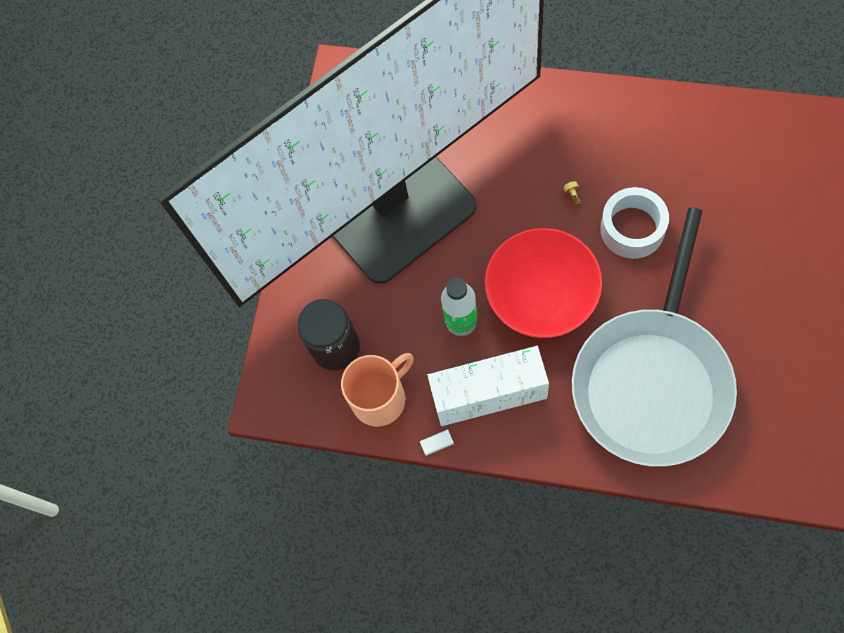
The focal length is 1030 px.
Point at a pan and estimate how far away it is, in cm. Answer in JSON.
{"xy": [656, 378], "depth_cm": 157.0}
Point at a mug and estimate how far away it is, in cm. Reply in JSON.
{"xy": [375, 388], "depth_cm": 160.2}
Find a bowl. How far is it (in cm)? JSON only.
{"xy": [543, 283], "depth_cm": 163.5}
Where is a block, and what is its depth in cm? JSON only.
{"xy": [437, 442], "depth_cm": 155.8}
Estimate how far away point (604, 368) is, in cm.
158.2
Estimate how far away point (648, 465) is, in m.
1.487
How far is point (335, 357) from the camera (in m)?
1.556
